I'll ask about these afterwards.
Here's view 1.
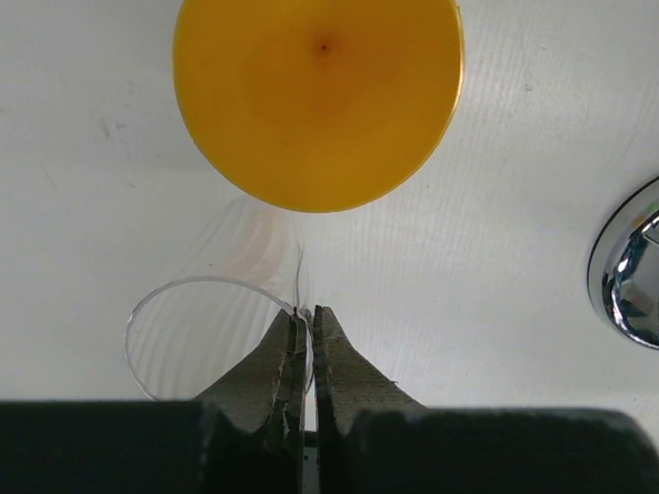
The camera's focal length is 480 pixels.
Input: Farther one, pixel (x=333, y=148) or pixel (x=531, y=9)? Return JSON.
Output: {"answer": "pixel (x=531, y=9)"}
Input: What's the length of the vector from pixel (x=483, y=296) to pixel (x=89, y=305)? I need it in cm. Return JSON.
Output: {"answer_cm": 31.0}
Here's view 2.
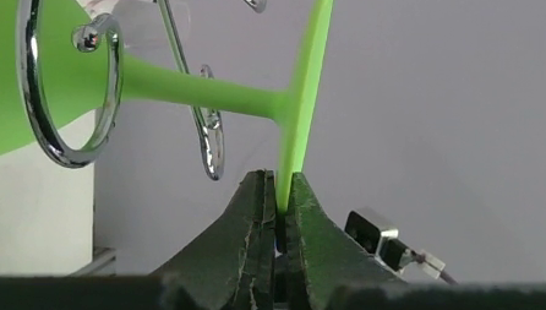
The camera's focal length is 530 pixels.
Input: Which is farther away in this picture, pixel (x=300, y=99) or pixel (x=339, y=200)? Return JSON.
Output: {"answer": "pixel (x=339, y=200)"}
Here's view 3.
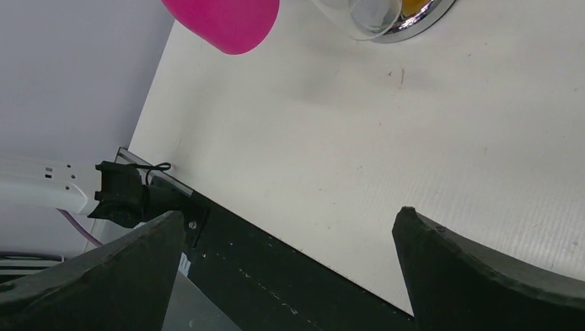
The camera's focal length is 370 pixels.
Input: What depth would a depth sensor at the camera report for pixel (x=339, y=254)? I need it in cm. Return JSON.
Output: {"answer_cm": 40.8}
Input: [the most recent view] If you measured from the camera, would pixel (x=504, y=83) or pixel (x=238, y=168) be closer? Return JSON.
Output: {"answer": "pixel (x=504, y=83)"}
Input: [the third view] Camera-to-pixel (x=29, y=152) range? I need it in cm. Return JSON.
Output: {"answer_cm": 75.5}
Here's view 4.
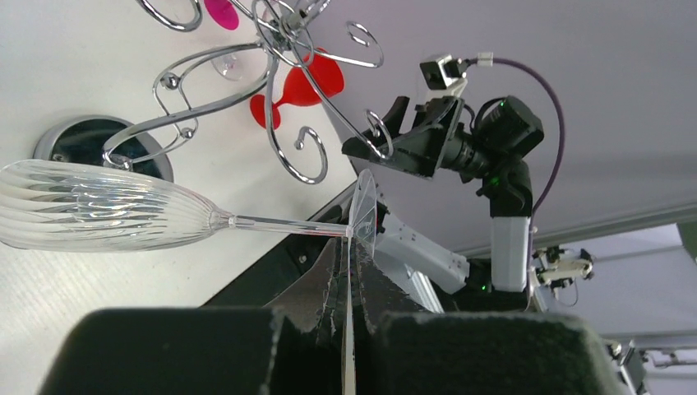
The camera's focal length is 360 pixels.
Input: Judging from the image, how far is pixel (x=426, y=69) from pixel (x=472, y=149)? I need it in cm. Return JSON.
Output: {"answer_cm": 12.3}
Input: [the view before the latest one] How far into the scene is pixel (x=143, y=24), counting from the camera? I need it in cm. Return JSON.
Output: {"answer_cm": 82.7}
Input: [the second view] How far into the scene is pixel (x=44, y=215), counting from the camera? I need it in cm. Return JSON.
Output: {"answer_cm": 68.8}
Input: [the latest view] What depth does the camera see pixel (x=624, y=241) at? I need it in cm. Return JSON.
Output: {"answer_cm": 248.0}
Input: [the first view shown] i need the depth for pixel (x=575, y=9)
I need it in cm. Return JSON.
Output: {"answer_cm": 28.2}
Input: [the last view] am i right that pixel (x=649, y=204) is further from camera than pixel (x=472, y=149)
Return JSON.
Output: {"answer": true}
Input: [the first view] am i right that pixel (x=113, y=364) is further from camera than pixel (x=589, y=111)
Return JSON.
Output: {"answer": true}
